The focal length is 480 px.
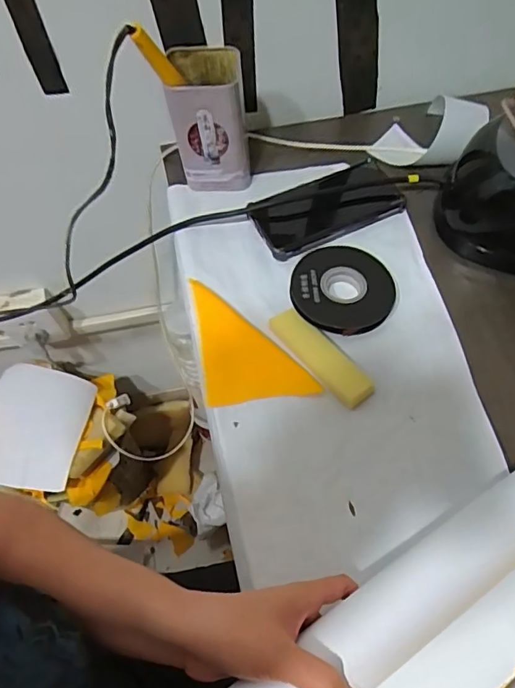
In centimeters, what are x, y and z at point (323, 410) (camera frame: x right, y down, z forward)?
(6.4, 6.8, 44.7)

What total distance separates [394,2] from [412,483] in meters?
0.534

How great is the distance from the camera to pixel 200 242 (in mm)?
581

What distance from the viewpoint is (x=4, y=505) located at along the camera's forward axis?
15.16 inches

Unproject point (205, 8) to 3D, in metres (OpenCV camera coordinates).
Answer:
(-0.055, -0.392, 0.705)

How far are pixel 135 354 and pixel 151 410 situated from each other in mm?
217

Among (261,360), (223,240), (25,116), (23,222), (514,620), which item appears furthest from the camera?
(23,222)

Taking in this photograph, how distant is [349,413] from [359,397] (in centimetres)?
1.7

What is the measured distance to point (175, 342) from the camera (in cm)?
85.5

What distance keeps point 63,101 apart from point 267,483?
0.495 metres

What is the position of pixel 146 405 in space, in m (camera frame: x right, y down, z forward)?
(-0.259, 0.167, 1.188)

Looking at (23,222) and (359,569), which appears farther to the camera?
(23,222)

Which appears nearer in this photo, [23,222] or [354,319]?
[354,319]

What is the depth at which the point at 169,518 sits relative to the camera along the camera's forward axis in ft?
3.625

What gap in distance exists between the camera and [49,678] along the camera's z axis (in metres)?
0.242

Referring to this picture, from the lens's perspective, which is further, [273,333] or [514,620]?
[273,333]

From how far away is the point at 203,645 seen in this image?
265 mm

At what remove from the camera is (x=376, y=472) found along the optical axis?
41.1 cm

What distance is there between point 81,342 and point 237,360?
0.590 metres

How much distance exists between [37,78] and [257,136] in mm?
239

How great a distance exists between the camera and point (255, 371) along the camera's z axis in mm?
473

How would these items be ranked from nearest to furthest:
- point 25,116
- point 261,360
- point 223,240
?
point 261,360 → point 223,240 → point 25,116

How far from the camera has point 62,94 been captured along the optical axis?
25.01 inches
